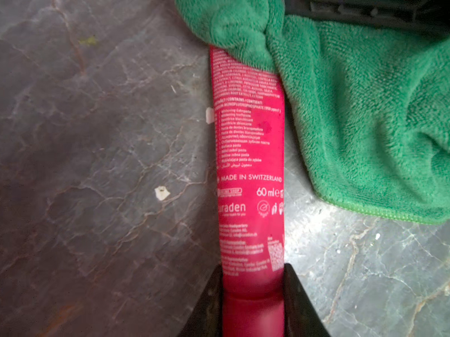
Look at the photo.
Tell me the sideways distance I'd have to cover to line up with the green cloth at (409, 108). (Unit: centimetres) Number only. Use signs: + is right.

8.1

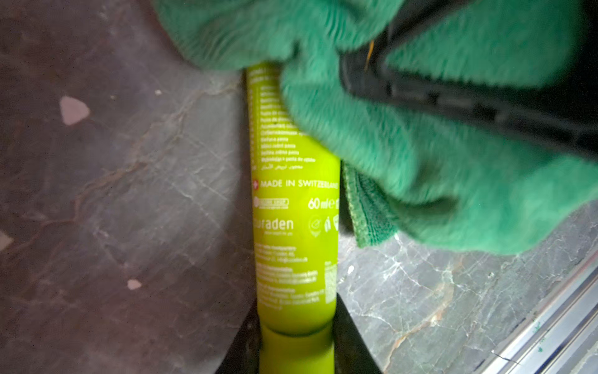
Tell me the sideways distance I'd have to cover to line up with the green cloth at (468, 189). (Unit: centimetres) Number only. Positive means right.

5.8

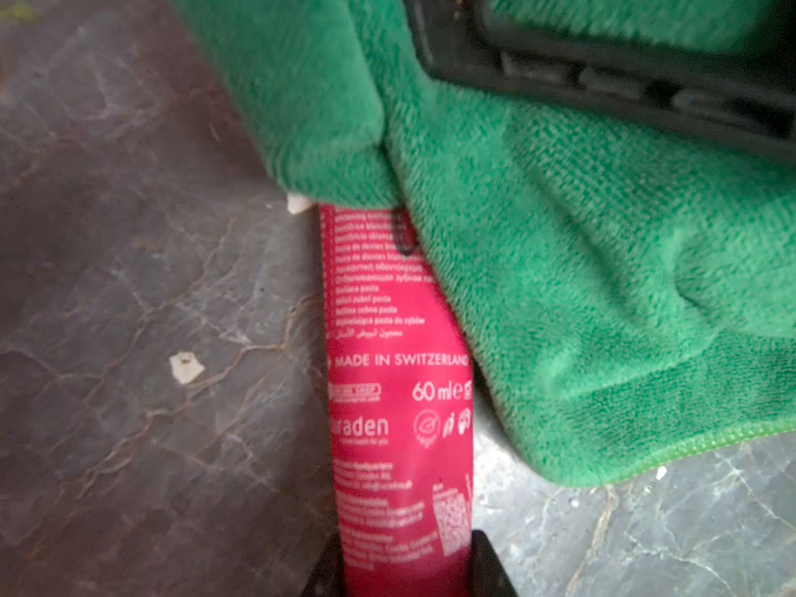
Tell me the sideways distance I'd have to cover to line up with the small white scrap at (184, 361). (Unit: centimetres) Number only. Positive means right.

-5.4

